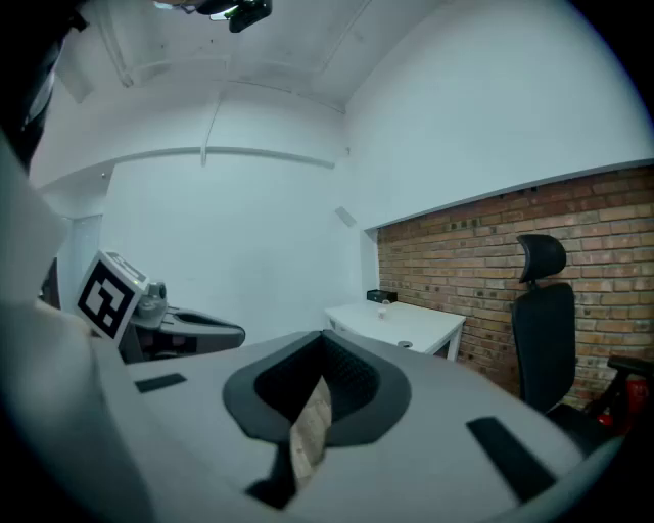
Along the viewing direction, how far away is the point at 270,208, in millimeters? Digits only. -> 1215
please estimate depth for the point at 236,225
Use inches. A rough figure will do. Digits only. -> 43
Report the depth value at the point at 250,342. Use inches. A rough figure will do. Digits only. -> 43
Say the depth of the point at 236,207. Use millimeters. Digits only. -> 1102
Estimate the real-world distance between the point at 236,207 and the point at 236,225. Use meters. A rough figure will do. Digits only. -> 0.14
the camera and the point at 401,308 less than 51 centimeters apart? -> no
